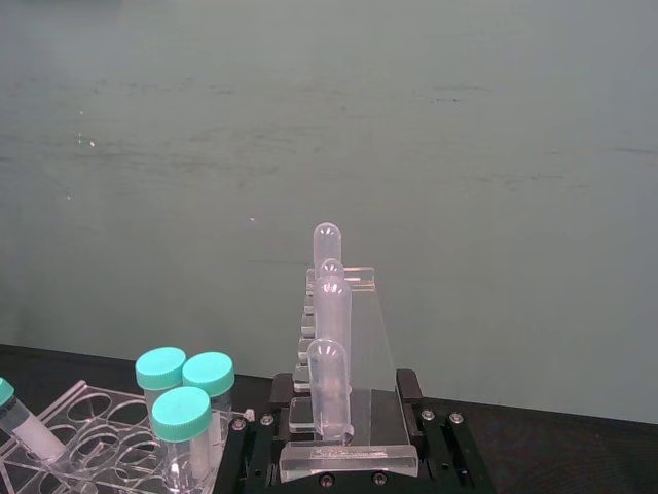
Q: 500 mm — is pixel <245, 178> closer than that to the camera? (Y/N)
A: N
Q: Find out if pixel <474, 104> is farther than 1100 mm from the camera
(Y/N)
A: N
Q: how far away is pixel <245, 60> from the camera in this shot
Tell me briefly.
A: 673 mm, roughly.
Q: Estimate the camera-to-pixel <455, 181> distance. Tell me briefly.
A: 684 mm from the camera.
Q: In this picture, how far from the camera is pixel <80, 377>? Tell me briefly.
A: Looks like 456 mm.
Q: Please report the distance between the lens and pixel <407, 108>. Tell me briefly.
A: Estimated at 652 mm.
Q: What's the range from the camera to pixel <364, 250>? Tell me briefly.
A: It's 768 mm away.
